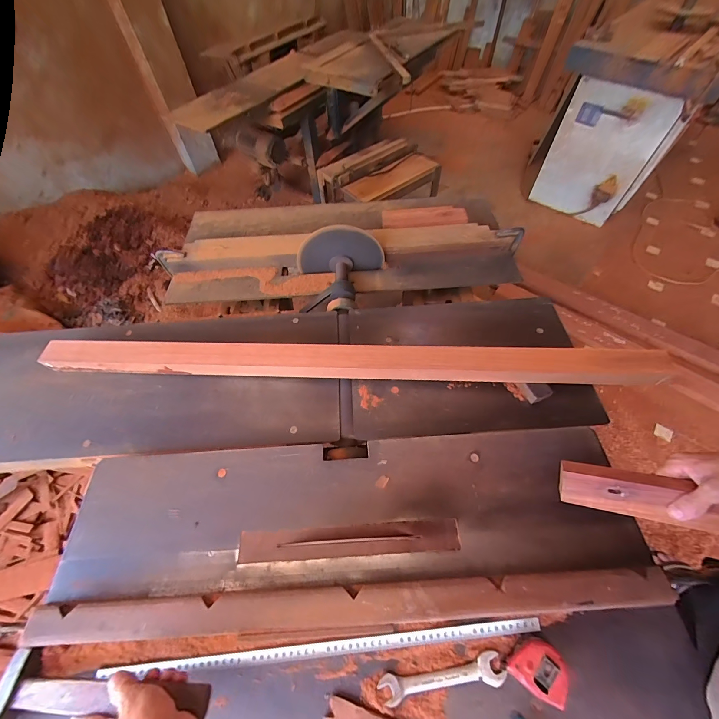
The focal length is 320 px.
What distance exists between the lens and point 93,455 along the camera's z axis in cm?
60.9

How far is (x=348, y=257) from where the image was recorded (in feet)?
2.92

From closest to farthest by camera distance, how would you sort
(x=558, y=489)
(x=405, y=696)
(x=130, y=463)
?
(x=405, y=696) → (x=558, y=489) → (x=130, y=463)

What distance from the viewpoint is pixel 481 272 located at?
0.89 m

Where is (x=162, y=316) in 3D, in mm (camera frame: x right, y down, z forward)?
(-1051, -228, 1698)

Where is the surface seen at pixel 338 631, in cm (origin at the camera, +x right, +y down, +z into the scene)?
(-2.7, 35.5, 41.4)

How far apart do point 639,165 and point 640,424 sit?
1.50 meters

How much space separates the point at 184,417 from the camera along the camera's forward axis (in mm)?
635

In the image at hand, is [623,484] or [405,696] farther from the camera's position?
[623,484]

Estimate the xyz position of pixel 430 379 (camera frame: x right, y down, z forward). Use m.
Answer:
(0.143, 0.040, 0.636)

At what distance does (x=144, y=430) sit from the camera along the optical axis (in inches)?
24.72

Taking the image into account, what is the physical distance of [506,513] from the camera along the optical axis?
504mm

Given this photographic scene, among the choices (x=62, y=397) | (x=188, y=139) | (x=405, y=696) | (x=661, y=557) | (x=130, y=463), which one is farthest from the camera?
(x=188, y=139)

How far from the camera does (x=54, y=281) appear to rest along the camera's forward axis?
65.30 inches

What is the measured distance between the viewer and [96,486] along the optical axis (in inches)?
20.97

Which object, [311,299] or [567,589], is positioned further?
[311,299]

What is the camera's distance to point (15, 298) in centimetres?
155.7

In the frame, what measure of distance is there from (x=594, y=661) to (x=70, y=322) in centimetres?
224.8

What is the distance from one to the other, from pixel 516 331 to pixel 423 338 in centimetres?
21.5

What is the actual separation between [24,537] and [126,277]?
126.1cm

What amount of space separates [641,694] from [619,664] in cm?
3.1

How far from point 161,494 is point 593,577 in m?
0.66

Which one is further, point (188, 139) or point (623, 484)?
point (188, 139)
